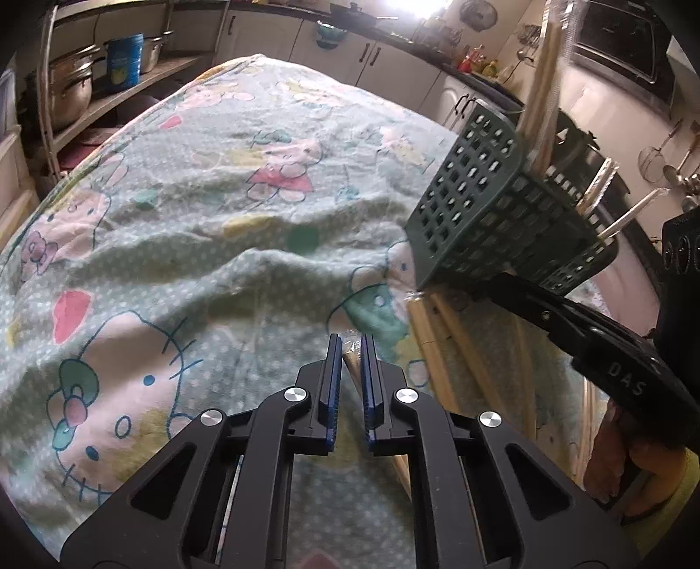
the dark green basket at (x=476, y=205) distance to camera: 13.8 cm
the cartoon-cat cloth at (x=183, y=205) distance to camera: 14.7 cm
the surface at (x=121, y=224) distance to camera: 12.1 cm
